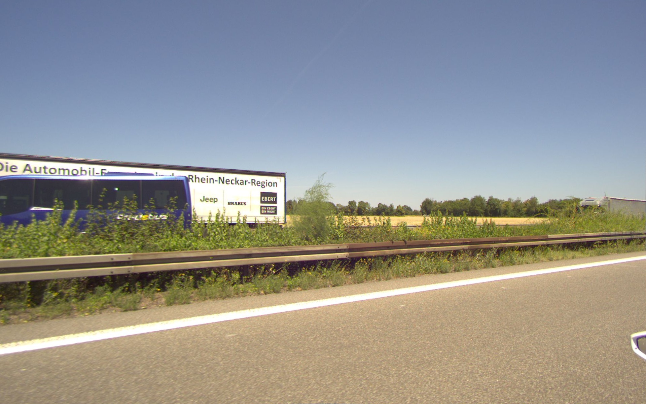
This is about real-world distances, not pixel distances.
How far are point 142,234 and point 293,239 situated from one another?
9.25 ft

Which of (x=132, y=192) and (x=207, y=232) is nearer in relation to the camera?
(x=132, y=192)

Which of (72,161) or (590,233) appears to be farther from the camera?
(72,161)

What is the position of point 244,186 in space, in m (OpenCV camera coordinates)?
(-4.67, -1.00, 18.98)

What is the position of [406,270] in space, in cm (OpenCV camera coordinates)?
(180, 140, 733)

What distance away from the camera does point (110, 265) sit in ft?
16.3

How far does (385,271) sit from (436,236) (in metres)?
2.21

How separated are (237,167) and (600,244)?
1683 centimetres

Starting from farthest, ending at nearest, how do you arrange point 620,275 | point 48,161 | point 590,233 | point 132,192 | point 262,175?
point 262,175 → point 48,161 → point 590,233 → point 620,275 → point 132,192

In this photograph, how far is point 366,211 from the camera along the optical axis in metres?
8.85

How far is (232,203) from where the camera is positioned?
46.3 ft

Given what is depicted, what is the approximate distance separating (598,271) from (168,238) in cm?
952

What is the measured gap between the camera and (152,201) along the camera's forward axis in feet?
20.9

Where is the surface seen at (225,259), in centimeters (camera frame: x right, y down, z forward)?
(-174, 92, 579)

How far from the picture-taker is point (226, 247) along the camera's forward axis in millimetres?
5852

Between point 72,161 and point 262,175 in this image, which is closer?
point 72,161

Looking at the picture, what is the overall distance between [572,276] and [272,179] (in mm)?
15537

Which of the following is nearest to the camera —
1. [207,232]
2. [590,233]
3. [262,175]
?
[207,232]

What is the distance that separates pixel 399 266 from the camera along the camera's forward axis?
7397mm

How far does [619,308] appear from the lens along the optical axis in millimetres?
5045

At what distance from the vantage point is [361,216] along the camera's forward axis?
30.3ft

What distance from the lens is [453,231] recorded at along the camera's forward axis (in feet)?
30.1

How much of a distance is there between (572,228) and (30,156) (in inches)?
874
